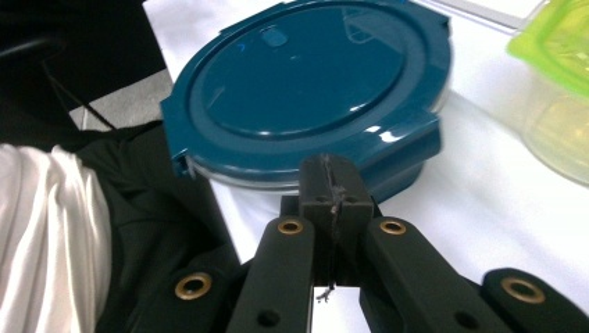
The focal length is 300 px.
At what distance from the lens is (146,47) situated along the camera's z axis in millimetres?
1287

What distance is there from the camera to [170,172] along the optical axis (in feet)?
1.06

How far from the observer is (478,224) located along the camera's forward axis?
0.500ft

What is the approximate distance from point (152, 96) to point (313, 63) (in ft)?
4.75

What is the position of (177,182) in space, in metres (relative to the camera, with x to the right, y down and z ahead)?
(-0.123, 0.017, 0.317)

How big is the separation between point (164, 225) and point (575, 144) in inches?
11.74

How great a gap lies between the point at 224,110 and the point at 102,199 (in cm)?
20.8

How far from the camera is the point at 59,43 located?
1.257 ft

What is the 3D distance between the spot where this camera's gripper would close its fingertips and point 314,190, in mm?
32

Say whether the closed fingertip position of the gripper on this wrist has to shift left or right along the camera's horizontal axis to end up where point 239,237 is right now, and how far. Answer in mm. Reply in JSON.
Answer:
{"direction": "left", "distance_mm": 41}

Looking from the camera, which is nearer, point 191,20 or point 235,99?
point 235,99

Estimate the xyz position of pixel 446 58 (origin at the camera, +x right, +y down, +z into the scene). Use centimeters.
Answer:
(6.1, -4.3, 12.0)

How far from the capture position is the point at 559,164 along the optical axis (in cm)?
16.0

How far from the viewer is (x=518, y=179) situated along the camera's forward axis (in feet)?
0.53

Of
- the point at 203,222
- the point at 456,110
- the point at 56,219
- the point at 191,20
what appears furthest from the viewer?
the point at 191,20

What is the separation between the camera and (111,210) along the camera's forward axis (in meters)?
0.27

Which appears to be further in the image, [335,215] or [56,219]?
[56,219]

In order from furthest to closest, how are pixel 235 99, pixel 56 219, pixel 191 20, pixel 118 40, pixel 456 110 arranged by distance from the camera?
1. pixel 118 40
2. pixel 191 20
3. pixel 56 219
4. pixel 456 110
5. pixel 235 99

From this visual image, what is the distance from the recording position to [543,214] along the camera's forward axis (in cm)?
14.7

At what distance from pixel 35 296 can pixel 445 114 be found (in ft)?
0.96

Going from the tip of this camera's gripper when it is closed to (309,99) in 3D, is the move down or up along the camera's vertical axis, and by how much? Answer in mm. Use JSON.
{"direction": "up", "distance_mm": 35}

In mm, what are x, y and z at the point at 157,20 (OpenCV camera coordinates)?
(-200, -215, 440)

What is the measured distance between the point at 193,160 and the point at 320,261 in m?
0.07

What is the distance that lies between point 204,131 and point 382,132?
79 millimetres

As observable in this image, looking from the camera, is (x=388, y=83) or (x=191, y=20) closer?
(x=388, y=83)

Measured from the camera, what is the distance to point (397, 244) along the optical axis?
0.07 meters

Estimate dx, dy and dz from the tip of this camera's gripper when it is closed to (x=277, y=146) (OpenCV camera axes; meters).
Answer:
(-0.015, -0.014, 0.001)
